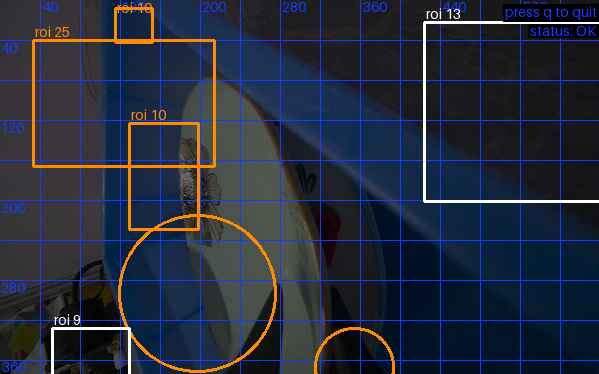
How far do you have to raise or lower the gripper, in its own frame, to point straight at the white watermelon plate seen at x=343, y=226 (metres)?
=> up 0.015 metres
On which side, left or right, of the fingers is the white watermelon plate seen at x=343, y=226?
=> right
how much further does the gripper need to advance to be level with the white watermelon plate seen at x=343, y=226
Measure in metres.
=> 0.029 metres
